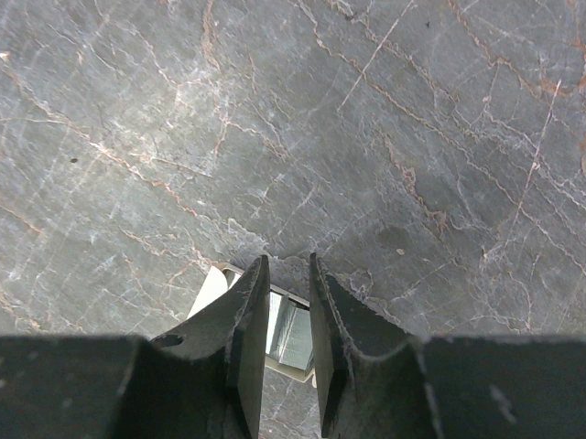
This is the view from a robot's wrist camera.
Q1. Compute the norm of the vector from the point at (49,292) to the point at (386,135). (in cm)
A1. Roughly 16.8 centimetres.

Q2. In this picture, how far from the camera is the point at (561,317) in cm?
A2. It's roughly 18.0 centimetres from the lens.

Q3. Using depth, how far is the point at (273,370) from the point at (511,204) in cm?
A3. roughly 13.1 centimetres

